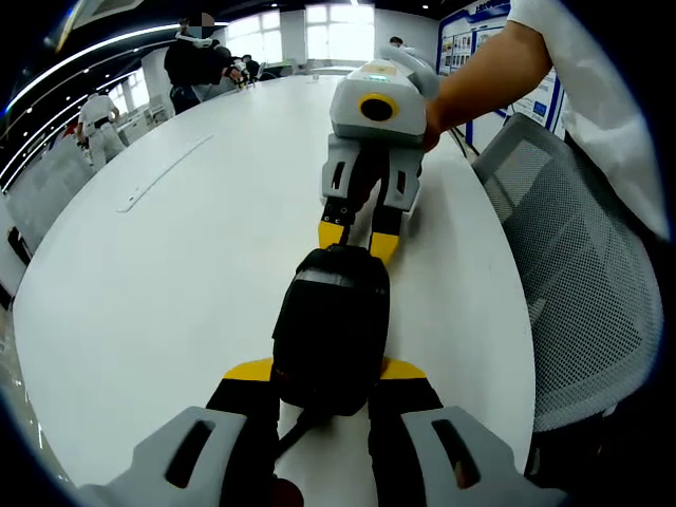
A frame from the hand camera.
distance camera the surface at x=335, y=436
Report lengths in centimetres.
11 cm
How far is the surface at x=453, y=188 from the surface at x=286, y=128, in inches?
14 in
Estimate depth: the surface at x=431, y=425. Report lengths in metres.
0.05 m
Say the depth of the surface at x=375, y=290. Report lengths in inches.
3 in
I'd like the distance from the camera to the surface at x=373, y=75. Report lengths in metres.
0.12 m
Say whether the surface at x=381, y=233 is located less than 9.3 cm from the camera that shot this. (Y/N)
N
